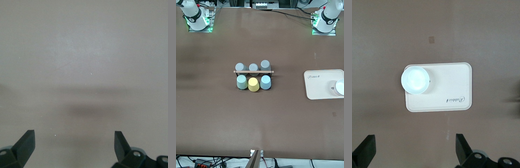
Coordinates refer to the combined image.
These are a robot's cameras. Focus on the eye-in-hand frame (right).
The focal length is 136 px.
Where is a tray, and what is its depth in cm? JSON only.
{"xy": [451, 88], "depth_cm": 62.6}
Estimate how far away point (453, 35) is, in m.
0.595
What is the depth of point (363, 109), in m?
0.642
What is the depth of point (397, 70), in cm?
61.7
